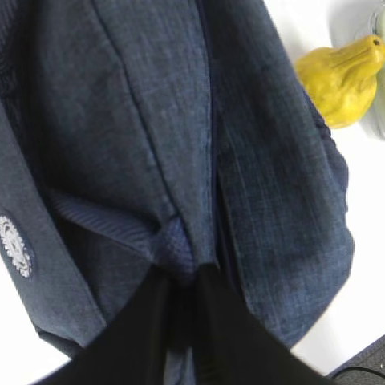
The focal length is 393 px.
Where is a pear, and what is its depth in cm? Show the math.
Pixel: (339, 76)
Endpoints: (333, 47), (369, 106)
Span in pixels = sqrt((369 - 333)**2 + (106 - 47)**2) = 69 px
True span ~ 5.9 cm
Distance from the camera = focal length * true span / span in pixels = 393 * 5.9 / 69 = 33.6 cm
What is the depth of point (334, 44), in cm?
39.4
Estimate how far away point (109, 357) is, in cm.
6.8
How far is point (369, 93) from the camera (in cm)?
32.8
